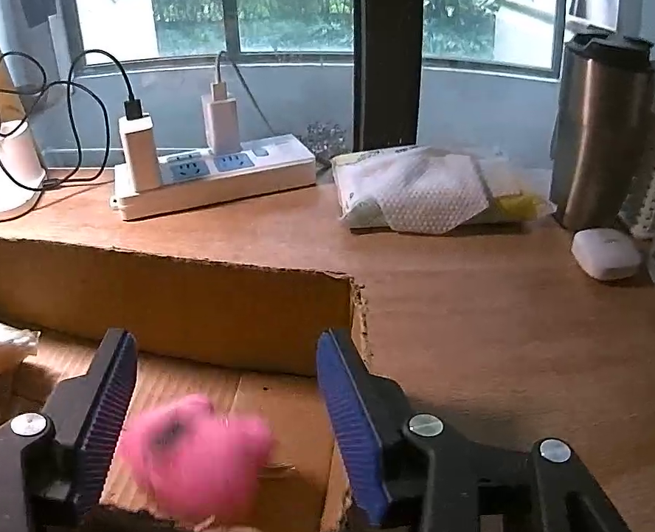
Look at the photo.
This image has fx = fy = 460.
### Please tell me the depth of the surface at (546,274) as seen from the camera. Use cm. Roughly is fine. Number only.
32

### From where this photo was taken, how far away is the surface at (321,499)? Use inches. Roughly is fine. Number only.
8

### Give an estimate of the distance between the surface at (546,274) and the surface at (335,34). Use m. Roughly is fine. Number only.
0.37

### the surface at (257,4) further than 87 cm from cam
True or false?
false

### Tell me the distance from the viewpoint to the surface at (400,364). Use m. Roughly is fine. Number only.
0.26

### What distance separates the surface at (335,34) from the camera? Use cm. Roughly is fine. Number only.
50

